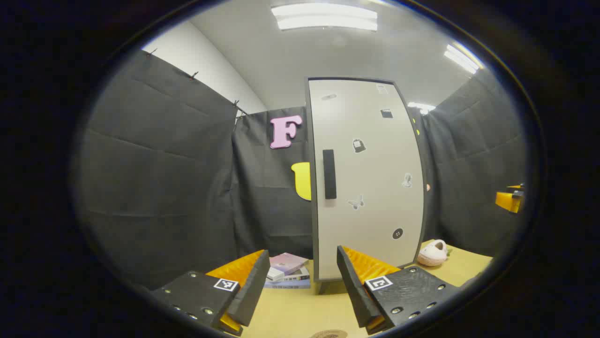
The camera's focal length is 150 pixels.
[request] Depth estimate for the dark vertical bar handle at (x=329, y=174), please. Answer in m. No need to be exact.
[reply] about 0.43m
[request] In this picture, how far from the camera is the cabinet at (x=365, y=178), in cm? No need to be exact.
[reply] about 42cm
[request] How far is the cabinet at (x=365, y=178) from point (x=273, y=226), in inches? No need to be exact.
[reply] about 33in
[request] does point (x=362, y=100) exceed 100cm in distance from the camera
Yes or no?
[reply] no
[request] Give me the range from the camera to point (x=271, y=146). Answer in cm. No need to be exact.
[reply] about 124cm
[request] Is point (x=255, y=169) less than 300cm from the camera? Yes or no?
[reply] yes
